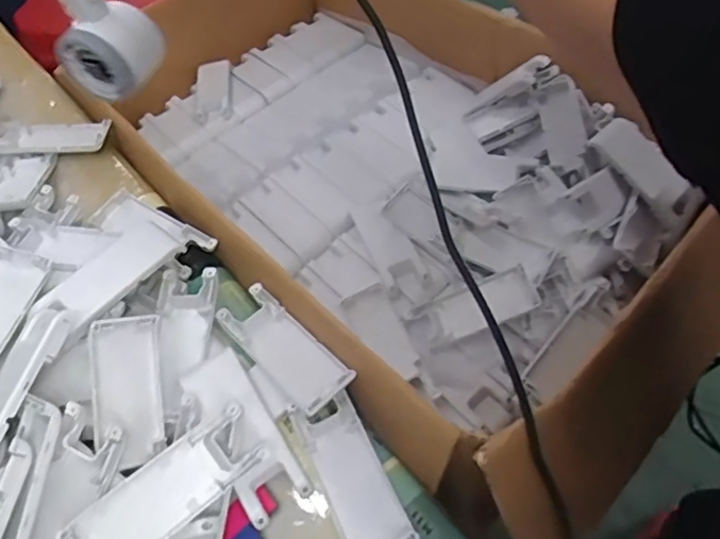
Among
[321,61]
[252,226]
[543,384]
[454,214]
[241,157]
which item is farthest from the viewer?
[321,61]

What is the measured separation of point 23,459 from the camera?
333mm

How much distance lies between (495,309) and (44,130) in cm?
42.6

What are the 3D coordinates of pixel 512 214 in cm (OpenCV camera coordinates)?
(12.8, -4.7, 49.9)

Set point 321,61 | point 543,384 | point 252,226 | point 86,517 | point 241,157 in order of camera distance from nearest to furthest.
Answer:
point 86,517 → point 543,384 → point 252,226 → point 241,157 → point 321,61

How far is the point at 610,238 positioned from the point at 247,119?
1.354 ft

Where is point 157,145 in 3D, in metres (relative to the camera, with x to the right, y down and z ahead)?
(-0.222, -0.138, 0.649)

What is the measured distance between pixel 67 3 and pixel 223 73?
30.8 cm

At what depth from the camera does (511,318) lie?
1.537 ft

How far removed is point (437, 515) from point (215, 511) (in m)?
0.128

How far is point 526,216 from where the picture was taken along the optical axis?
493 millimetres

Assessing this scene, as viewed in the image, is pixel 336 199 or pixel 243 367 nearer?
pixel 243 367

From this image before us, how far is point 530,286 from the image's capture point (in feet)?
1.538

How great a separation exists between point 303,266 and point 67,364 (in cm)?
21.4

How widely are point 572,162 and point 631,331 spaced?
0.612 feet

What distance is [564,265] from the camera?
18.73 inches

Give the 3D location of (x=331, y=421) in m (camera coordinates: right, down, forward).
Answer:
(-0.018, 0.094, 0.386)

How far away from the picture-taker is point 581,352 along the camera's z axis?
0.463m

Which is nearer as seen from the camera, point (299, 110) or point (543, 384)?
point (543, 384)

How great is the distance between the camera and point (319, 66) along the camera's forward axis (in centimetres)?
72.5

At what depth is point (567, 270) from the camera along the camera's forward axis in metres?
0.473

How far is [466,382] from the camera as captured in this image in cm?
48.1

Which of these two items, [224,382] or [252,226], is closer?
[224,382]
